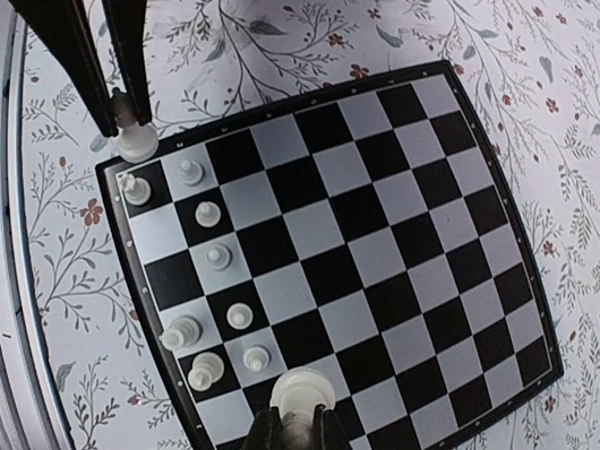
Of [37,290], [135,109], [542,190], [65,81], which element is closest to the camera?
[135,109]

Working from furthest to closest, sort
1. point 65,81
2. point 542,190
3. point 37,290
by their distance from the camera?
1. point 542,190
2. point 65,81
3. point 37,290

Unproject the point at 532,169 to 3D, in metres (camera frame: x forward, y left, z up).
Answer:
(0.295, -0.204, 0.049)

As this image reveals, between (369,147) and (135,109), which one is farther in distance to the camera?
(369,147)

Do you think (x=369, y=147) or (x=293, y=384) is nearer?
(x=293, y=384)

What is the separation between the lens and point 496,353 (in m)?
0.248

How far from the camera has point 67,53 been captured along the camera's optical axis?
0.337 feet

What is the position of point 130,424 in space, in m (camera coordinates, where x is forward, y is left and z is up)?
(0.227, 0.118, -0.140)

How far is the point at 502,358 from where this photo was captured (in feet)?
0.815

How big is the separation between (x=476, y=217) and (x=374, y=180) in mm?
82

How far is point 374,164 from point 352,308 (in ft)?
0.319

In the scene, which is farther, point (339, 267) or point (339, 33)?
point (339, 33)

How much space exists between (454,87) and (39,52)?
1.156 ft

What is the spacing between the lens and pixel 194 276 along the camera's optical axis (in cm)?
23.2

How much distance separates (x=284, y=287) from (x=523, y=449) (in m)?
0.256

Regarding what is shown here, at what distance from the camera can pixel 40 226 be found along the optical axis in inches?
9.44

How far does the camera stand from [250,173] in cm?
24.7

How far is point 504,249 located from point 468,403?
116 mm

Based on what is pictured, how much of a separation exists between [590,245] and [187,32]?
15.91 inches

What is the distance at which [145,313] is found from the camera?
226mm

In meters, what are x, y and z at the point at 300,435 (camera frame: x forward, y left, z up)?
(0.087, 0.000, -0.053)

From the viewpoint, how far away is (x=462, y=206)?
0.262 m

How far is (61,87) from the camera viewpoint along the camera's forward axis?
0.844 ft
